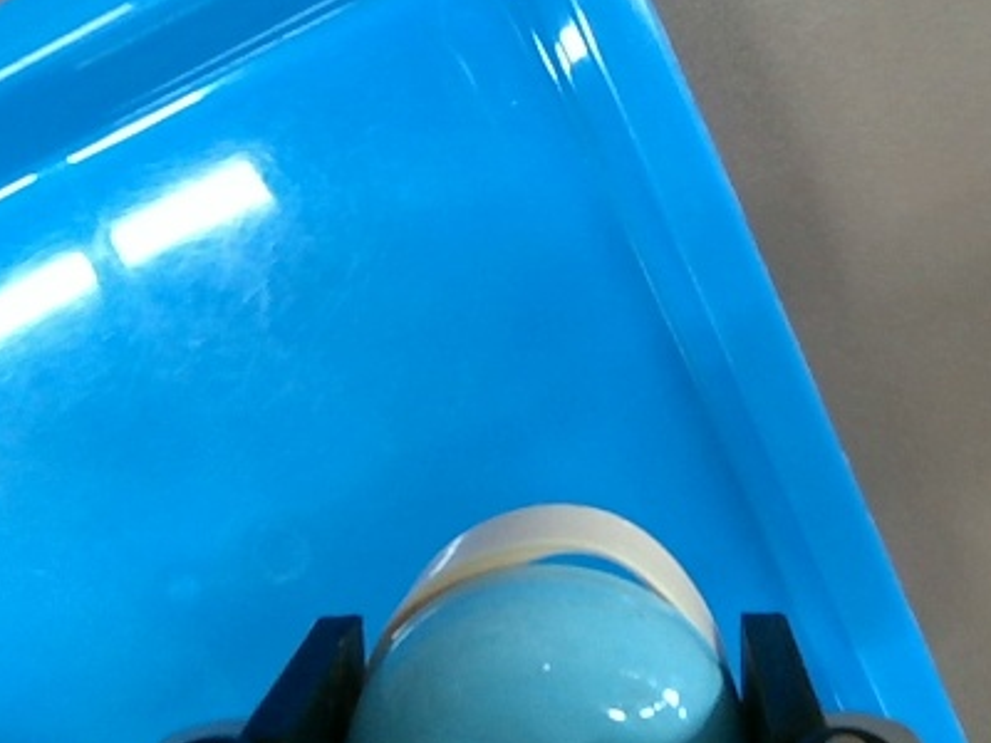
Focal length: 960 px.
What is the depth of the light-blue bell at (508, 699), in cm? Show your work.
True size ≈ 5.3 cm
Endpoints: (360, 699), (737, 699)
Size in pixels = 737 - 360 = 377 px
Distance from the camera = focal length × true size / size in pixels = 960 × 5.3 / 377 = 13.5 cm
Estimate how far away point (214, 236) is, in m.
0.22
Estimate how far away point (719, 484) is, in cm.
22.9
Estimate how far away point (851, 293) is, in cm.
21.9
